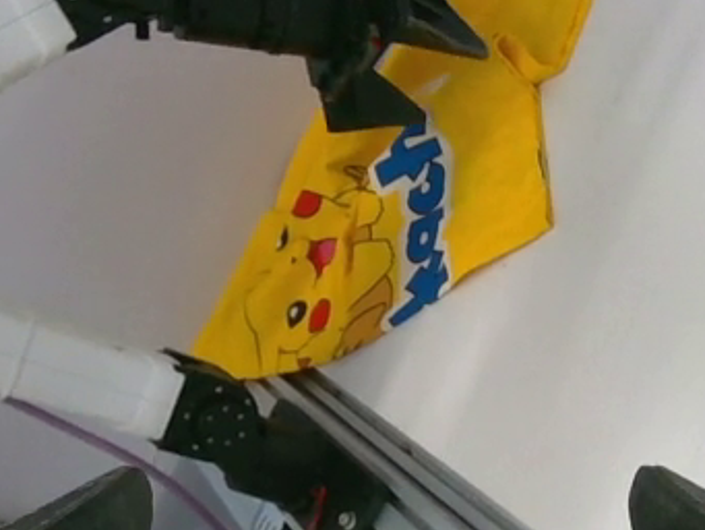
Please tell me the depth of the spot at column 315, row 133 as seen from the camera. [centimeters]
83.3 centimeters from the camera.
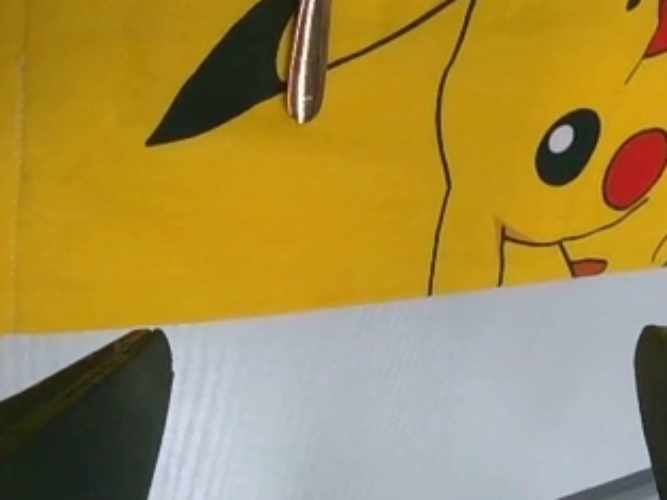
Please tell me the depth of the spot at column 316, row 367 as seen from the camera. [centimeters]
29.1 centimeters from the camera.
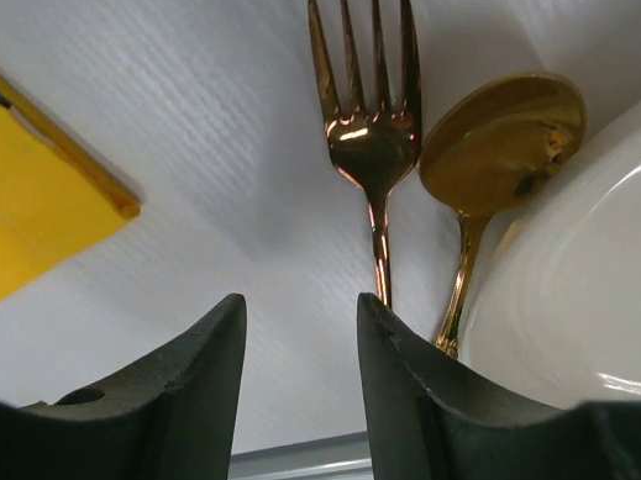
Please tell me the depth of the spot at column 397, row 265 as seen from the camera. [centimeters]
15.3 centimeters from the camera.
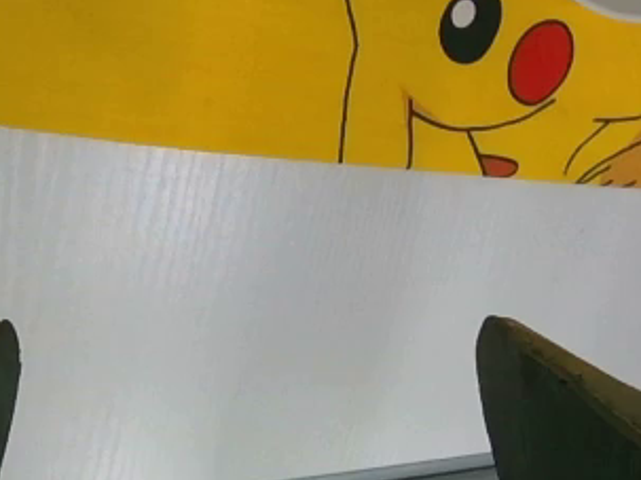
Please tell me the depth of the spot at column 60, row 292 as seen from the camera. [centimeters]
27.8 centimeters from the camera.
